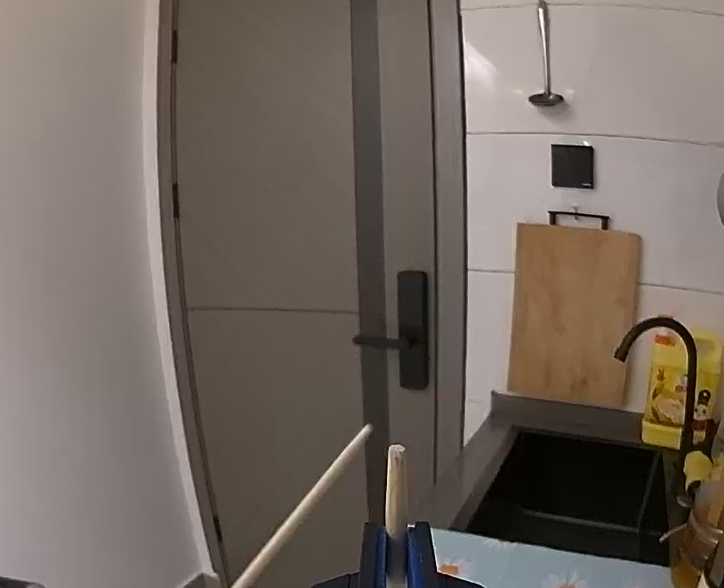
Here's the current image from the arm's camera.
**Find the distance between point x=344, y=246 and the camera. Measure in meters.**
Close to 1.292 meters.

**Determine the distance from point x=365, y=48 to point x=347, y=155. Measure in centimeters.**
Straight line: 27.4 centimeters.

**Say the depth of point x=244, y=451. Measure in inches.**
Somewhere near 61.0 inches.

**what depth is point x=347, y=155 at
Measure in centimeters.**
Roughly 125.1 centimeters from the viewpoint.

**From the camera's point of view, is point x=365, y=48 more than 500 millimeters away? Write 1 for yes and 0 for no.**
1

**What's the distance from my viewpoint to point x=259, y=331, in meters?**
Estimated at 1.447 meters.

